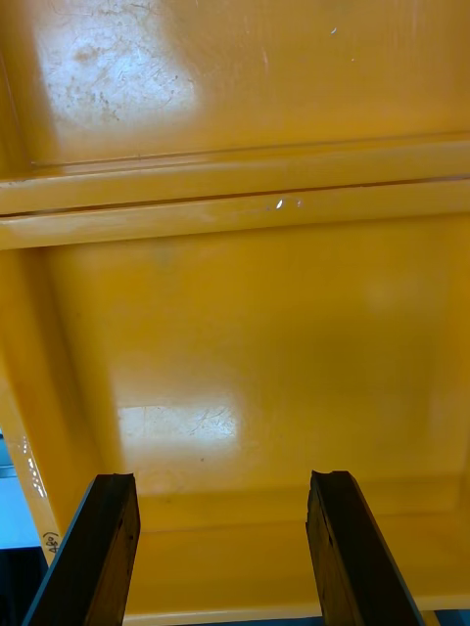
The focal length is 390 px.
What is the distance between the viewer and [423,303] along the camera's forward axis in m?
0.264

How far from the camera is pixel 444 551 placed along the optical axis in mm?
308

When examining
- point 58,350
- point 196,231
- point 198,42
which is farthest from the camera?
point 58,350

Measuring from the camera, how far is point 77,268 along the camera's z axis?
0.829ft

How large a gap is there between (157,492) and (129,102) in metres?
0.295

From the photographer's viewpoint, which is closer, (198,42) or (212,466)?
(198,42)

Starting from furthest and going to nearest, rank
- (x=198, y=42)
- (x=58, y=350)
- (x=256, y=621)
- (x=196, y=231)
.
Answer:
(x=256, y=621)
(x=58, y=350)
(x=198, y=42)
(x=196, y=231)

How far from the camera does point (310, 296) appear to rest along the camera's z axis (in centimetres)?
26.1

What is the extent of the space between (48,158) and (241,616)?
34.3 cm

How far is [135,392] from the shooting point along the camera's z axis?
0.288 metres

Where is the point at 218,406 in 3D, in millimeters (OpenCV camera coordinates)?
(-5, 78, 292)

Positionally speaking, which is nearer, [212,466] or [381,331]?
[381,331]

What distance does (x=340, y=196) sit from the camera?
0.578 feet

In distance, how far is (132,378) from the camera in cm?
28.3

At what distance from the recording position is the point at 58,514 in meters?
0.252

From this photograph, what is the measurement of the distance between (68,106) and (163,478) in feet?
0.920

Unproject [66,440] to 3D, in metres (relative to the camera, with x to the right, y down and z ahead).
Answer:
(-0.112, 0.096, 0.268)

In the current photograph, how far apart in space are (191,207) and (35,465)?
18.5 cm

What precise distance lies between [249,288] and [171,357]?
0.248ft

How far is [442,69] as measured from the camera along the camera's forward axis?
214mm

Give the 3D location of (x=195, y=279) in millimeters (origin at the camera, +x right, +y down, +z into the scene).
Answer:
(-20, -16, 256)

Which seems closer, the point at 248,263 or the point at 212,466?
the point at 248,263

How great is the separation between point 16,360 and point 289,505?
0.249m
